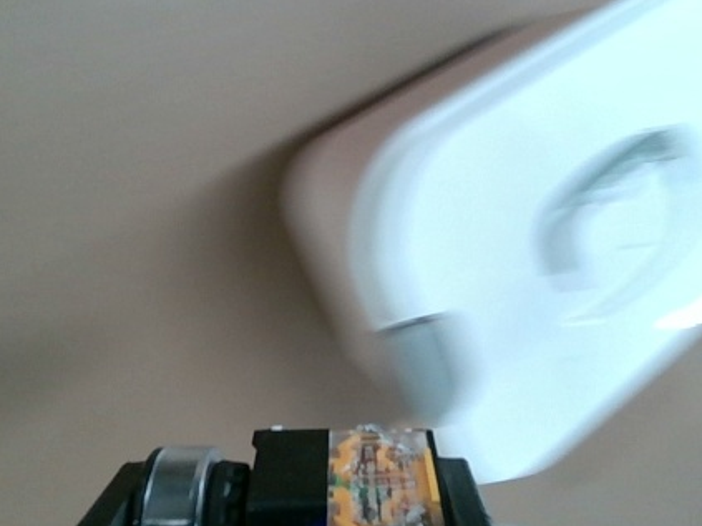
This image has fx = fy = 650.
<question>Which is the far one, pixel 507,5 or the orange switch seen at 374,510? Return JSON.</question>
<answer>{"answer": "pixel 507,5"}</answer>
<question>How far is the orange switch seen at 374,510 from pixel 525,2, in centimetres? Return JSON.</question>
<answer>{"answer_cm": 47.1}</answer>
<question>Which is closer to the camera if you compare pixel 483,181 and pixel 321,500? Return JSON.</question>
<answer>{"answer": "pixel 321,500"}</answer>
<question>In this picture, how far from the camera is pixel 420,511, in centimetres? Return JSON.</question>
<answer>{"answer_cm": 13.1}</answer>
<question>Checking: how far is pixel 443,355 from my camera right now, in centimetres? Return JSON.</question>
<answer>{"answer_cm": 33.7}</answer>
